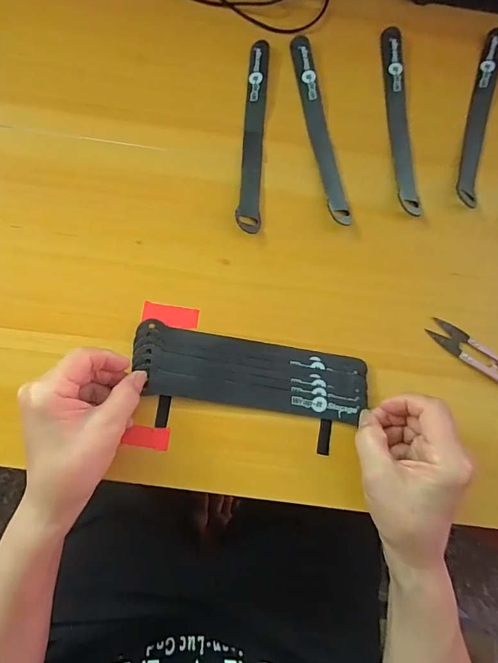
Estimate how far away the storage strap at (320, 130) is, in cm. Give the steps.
Edges: (296, 36), (342, 225)
True size ≈ 18.3 cm
Apparent size = sqrt((342 - 296)^2 + (225 - 36)^2) = 195 px
Focal length ≈ 410 px
Distance = focal length * true size / apparent size = 410 * 18.3 / 195 = 38.5 cm
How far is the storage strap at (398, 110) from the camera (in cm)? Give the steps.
Edges: (389, 27), (411, 216)
True size ≈ 18.2 cm
Apparent size = sqrt((411 - 389)^2 + (216 - 27)^2) = 190 px
Distance = focal length * true size / apparent size = 410 * 18.2 / 190 = 39.3 cm
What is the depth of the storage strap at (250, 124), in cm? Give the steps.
Edges: (256, 42), (248, 234)
True size ≈ 18.0 cm
Apparent size = sqrt((256 - 248)^2 + (234 - 42)^2) = 192 px
Distance = focal length * true size / apparent size = 410 * 18.0 / 192 = 38.4 cm
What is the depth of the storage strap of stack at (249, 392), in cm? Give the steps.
Edges: (143, 387), (367, 389)
True size ≈ 19.2 cm
Apparent size = sqrt((367 - 143)^2 + (389 - 387)^2) = 224 px
Distance = focal length * true size / apparent size = 410 * 19.2 / 224 = 35.1 cm
